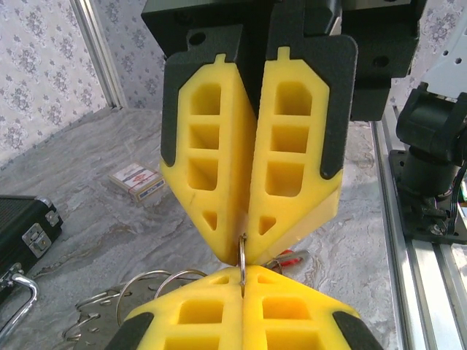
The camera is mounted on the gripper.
(1) How far must you still advance to be level with the black case at x=31, y=222?
Solution: 22.3 cm
(2) Estimate the distance between the fingertips and the metal handle at x=18, y=278.
Solution: 34.7 cm
(3) Is the black case at x=31, y=222 positioned to the left or right of the gripper in this frame?
Solution: left
